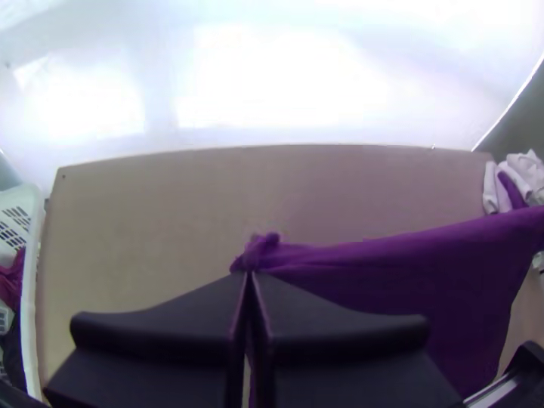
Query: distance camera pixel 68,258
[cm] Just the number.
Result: 31.0
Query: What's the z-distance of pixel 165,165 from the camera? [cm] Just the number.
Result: 42.0
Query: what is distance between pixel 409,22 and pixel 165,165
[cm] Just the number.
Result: 66.4
